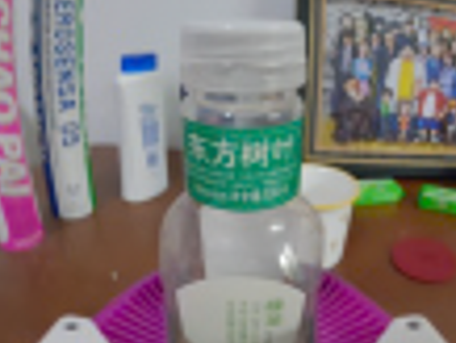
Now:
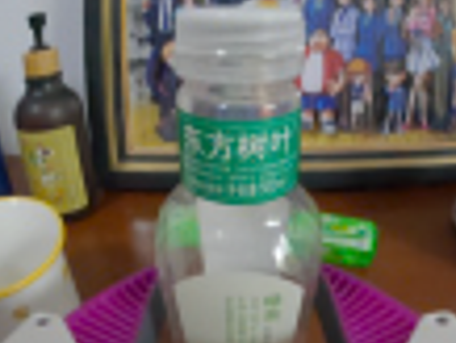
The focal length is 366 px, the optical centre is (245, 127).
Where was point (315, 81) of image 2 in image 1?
[430, 111]
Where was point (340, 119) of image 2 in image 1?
[441, 135]
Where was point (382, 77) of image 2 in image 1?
out of view
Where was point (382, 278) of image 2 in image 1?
out of view
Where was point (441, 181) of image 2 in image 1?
out of view
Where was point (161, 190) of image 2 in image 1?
hidden
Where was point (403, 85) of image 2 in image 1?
out of view
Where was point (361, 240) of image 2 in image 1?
out of view
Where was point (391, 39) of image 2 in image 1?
out of view
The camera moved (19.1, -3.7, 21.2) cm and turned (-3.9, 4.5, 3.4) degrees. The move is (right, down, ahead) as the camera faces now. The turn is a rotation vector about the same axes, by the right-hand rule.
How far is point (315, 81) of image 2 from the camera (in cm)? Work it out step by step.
In image 1: (430, 111)
Lens distortion: too large to triangulate
Depth by eye ≈ 37.4 cm
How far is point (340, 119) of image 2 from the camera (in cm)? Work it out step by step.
In image 1: (441, 135)
Lens distortion: too large to triangulate
Depth by eye ≈ 38.2 cm
